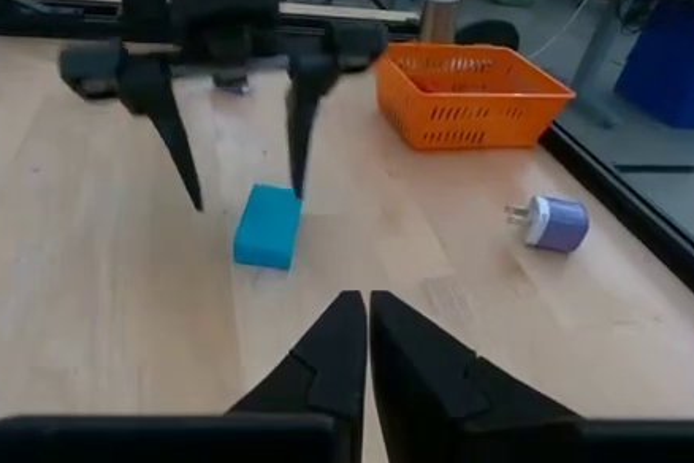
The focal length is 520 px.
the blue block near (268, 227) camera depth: 31.1cm.
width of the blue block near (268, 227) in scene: 3.4cm.
